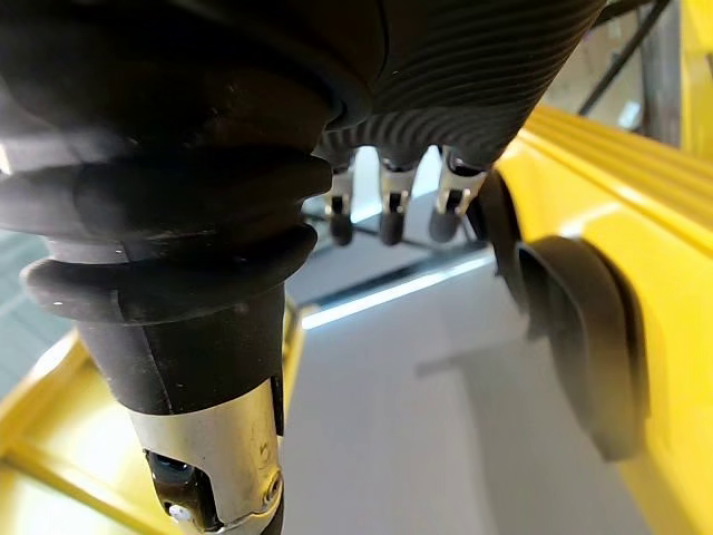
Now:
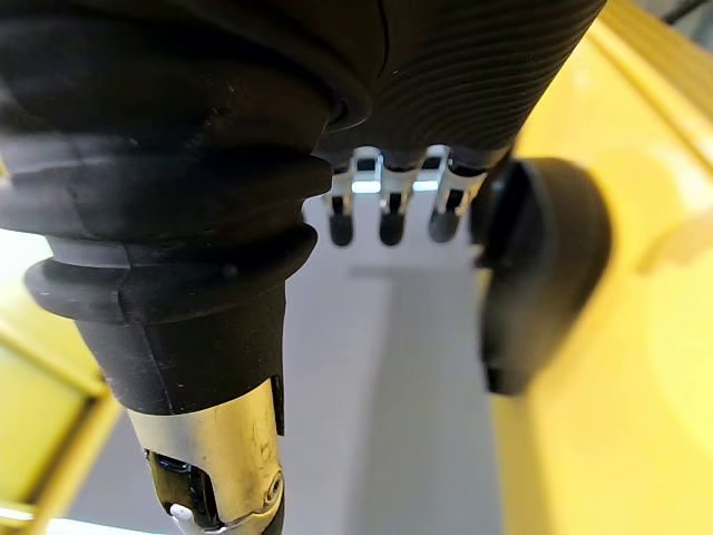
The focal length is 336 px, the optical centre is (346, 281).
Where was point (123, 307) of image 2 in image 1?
on the gripper
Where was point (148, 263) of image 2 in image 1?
on the gripper
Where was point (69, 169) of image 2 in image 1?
on the gripper
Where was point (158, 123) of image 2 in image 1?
on the gripper
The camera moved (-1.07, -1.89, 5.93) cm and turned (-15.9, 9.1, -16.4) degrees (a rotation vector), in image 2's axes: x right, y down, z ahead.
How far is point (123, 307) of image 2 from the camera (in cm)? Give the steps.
In image 1: it moves with the camera, so can't triangulate
Estimated depth ≈ 5.5 cm
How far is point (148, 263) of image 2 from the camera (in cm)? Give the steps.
In image 1: it moves with the camera, so can't triangulate
Estimated depth ≈ 5.5 cm
